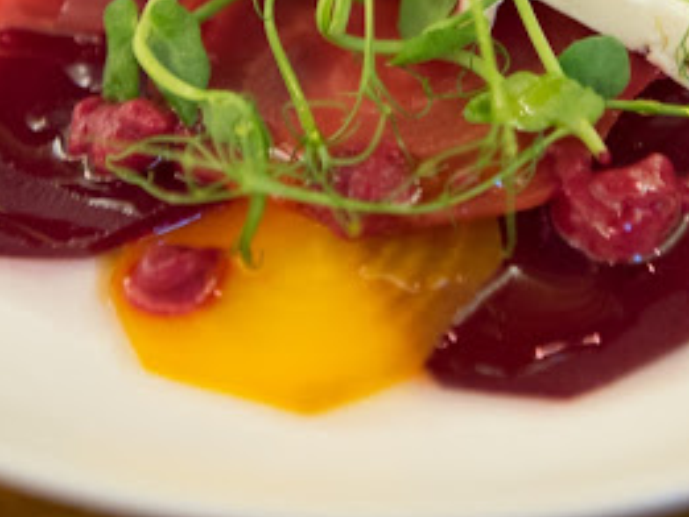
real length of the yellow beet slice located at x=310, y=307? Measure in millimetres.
Roughly 57 millimetres
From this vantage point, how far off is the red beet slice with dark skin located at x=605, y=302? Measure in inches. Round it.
Roughly 12 inches
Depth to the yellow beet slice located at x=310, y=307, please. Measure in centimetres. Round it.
Roughly 32 centimetres
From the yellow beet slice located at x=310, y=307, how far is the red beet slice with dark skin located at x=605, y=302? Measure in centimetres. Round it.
Roughly 5 centimetres
